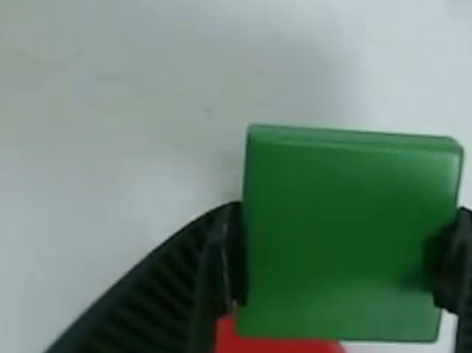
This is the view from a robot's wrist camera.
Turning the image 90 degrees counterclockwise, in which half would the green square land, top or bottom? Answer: top
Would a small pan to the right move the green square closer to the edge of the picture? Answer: no
